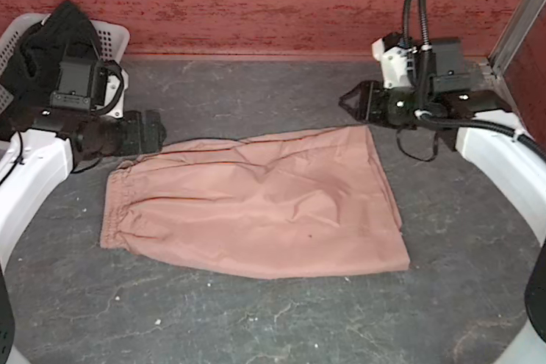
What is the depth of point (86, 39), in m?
1.133
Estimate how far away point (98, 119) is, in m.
0.744
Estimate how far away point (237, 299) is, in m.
0.883
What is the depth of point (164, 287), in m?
0.898
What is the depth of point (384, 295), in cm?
89.2
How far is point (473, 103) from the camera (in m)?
0.652
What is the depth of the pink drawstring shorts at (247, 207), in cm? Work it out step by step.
Edge pixels: (103, 216), (391, 198)
Real size ≈ 52.4 cm
Size in the image = √((391 - 103)² + (216 - 198)²) = 289 px
Focal length ≈ 530 px
Depth = focal length · real size / size in the image = 530 · 52.4 / 289 = 96.1 cm
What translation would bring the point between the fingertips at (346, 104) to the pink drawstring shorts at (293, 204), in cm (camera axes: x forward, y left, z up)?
3.6, 8.6, -17.7
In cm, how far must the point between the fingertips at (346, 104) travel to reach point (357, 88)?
7.3
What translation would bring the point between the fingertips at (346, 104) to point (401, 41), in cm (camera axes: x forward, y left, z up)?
-9.0, -6.4, 9.5
